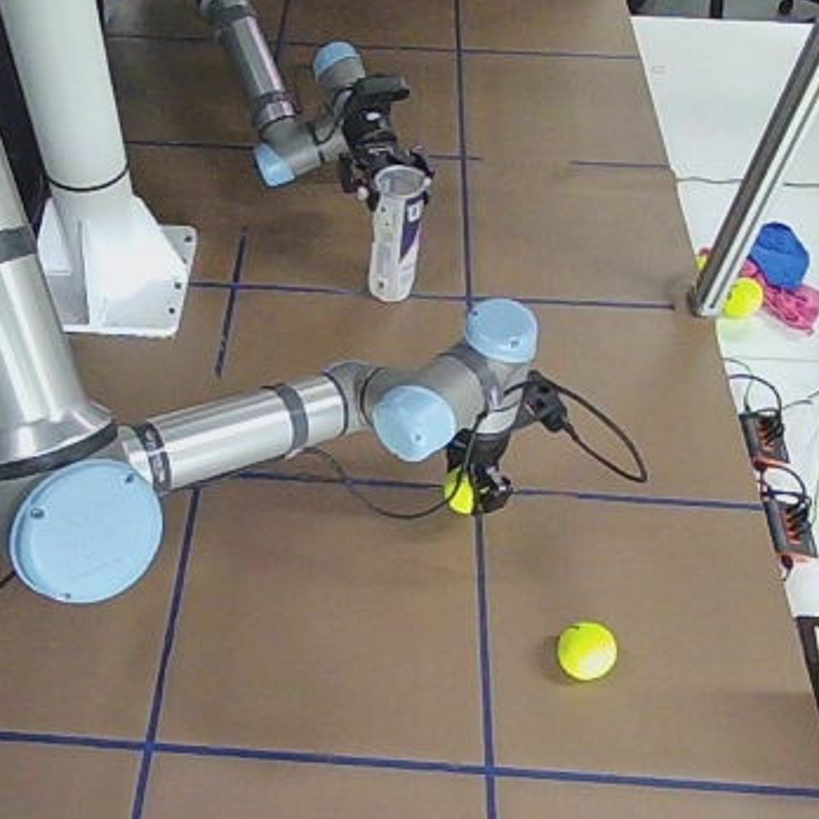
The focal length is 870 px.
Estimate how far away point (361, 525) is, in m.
1.199
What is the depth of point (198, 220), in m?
1.578
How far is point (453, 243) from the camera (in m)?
1.553
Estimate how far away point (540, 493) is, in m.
1.230
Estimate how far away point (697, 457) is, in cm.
126.9
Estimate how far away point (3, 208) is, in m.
0.608
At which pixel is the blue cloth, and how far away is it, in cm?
(782, 257), 164.8 cm
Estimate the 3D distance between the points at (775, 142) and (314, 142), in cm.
70.5
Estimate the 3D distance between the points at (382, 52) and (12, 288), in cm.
159.3
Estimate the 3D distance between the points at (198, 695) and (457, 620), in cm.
34.1
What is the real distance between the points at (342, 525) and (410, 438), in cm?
34.2
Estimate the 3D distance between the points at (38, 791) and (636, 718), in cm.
70.6
